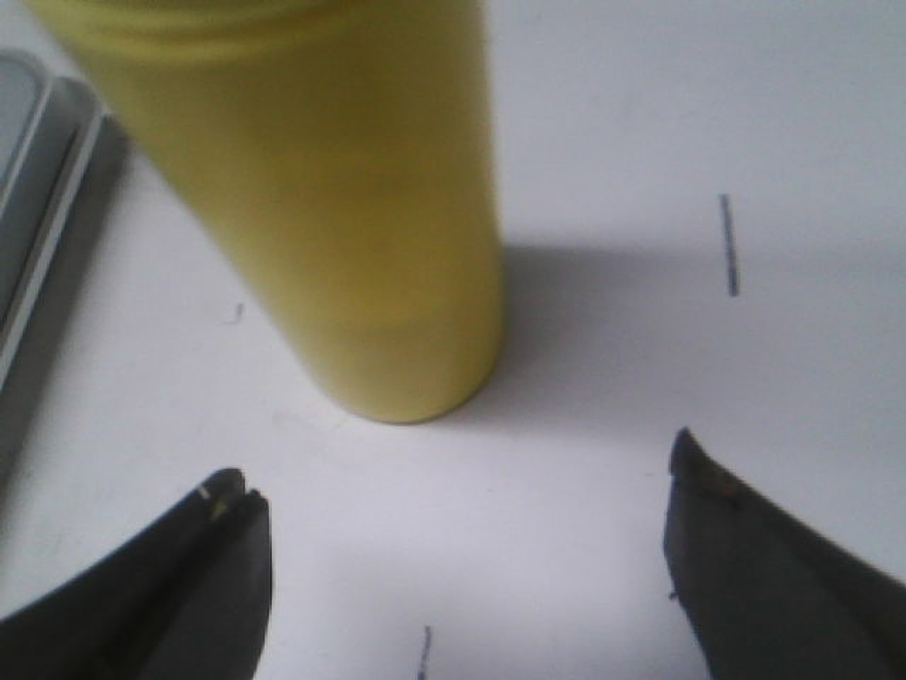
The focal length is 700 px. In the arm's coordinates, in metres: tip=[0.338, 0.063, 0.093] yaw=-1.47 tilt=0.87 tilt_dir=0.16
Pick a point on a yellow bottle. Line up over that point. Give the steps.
Yellow bottle: pixel (319, 131)
Going straight down, the gripper lands at: (487, 587)
Offset right in the image ≈ -0.014 m
Offset up in the image ≈ 0.038 m
Image right, in the arm's axes = (cos(yaw), sin(yaw)) = (cos(-1.47), sin(-1.47)) = (0.101, -0.995)
Image up, in the arm's axes = (-sin(yaw), cos(yaw)) = (0.995, 0.101)
Move = offset right × image right + offset up × image up = -0.014 × (0.101, -0.995) + 0.038 × (0.995, 0.101) = (0.036, 0.018) m
Goal = tip + move = (0.338, 0.063) + (0.036, 0.018) = (0.374, 0.081) m
Length of the move = √(0.036² + 0.018²) = 0.040 m
Lined up before moving (within 0.02 m)? 0.040 ≥ 0.02, so no
